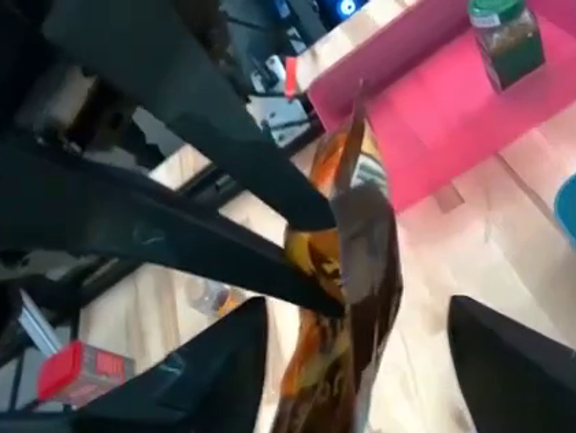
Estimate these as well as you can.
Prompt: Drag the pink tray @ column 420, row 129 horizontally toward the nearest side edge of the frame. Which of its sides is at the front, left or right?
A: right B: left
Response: A

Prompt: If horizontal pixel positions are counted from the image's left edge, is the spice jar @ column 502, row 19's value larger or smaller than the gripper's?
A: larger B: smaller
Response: A

